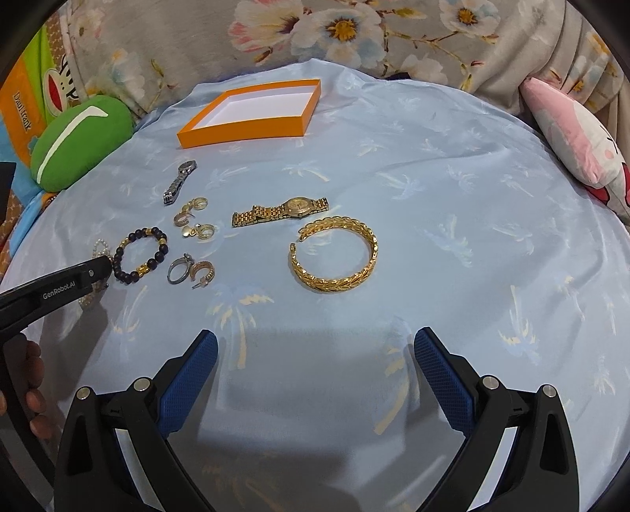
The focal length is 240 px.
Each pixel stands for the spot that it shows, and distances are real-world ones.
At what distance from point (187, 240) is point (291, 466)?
0.18m

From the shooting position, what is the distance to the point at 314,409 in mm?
101

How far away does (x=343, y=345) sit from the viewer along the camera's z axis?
121 millimetres

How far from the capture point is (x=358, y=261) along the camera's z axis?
6.11 inches

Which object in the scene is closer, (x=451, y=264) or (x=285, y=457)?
(x=285, y=457)

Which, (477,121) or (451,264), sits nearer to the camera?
(451,264)

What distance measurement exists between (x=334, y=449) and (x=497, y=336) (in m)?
0.11

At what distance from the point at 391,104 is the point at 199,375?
48.0 centimetres

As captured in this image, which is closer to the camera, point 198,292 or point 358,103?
point 198,292

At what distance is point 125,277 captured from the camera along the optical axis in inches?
5.94

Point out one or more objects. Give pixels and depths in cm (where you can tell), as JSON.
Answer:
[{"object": "gold watch", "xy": [280, 211], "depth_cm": 18.8}, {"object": "gold bangle", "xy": [335, 254]}, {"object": "pink plush pillow", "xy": [575, 134]}]

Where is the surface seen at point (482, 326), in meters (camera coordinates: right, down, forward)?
(0.100, 0.037, 0.118)

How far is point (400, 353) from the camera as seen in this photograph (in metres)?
0.12

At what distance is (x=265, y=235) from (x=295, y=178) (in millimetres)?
80

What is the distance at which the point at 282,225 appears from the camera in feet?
0.60

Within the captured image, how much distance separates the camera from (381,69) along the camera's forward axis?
44.9cm

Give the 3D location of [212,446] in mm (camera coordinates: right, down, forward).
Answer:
(-51, 90, 87)

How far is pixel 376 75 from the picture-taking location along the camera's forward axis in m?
0.46
